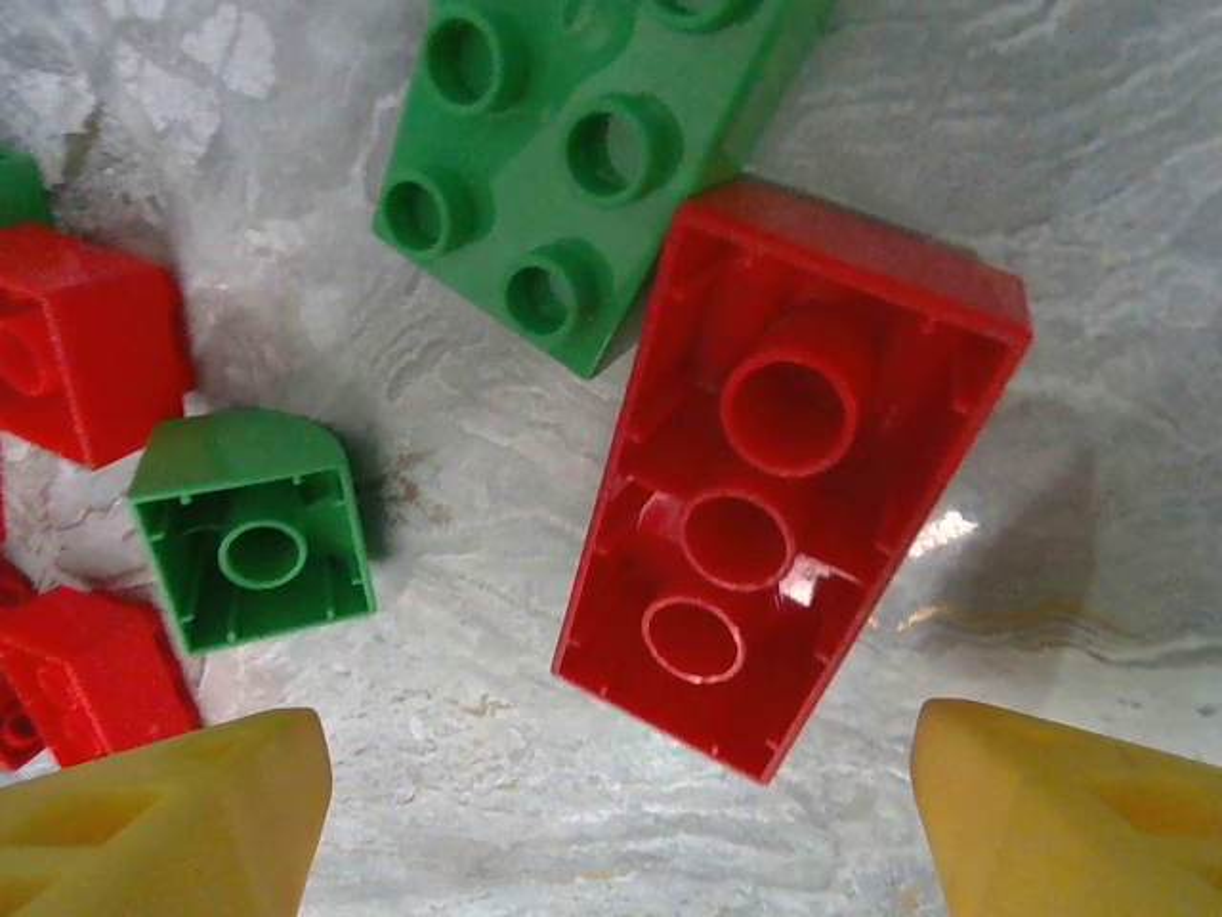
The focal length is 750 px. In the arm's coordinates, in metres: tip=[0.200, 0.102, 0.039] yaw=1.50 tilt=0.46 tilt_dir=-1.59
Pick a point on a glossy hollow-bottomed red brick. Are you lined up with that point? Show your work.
Glossy hollow-bottomed red brick: pixel (829, 354)
Going straight down, the gripper lands at: (640, 710)
Gap right in the picture ≈ 0.018 m
Gap up in the picture ≈ 0.051 m
Picture right, in the arm's axes = (cos(yaw), sin(yaw)) = (cos(1.50), sin(1.50)) = (0.071, 0.997)
Picture up, in the arm's axes = (-sin(yaw), cos(yaw)) = (-0.997, 0.071)
Move = gap right · picture right + gap up · picture up = 0.018 · (0.071, 0.997) + 0.051 · (-0.997, 0.071) = (-0.050, 0.022) m
Goal = tip + move = (0.200, 0.102) + (-0.050, 0.022) = (0.150, 0.124) m
Distance to move = √((-0.050)² + 0.022²) = 0.055 m
Lined up (within 0.02 m)? 0.055 ≥ 0.02, so no
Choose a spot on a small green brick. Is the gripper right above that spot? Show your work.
Small green brick: pixel (14, 211)
Going straight down, the gripper lands at: (640, 710)
Gap right in the picture ≈ -0.125 m
Gap up in the picture ≈ 0.057 m
Picture right, in the arm's axes = (cos(yaw), sin(yaw)) = (cos(1.50), sin(1.50)) = (0.071, 0.997)
Picture up, in the arm's axes = (-sin(yaw), cos(yaw)) = (-0.997, 0.071)
Move = gap right · picture right + gap up · picture up = -0.125 · (0.071, 0.997) + 0.057 · (-0.997, 0.071) = (-0.066, -0.121) m
Goal = tip + move = (0.200, 0.102) + (-0.066, -0.121) = (0.134, -0.019) m
Distance to move = √((-0.066)² + (-0.121)²) = 0.138 m
Lined up (within 0.02 m)? 0.138 ≥ 0.02, so no
